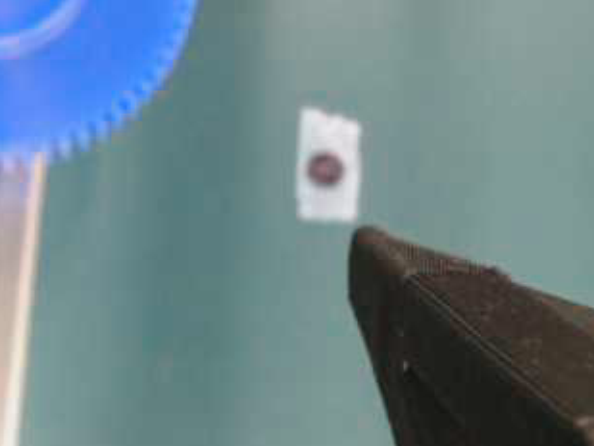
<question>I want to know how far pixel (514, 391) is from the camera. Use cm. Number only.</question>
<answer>10.9</answer>
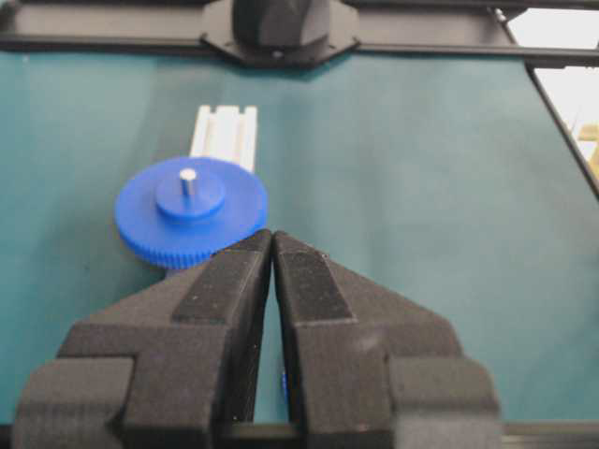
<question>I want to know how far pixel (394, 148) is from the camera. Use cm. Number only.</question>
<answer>64.5</answer>
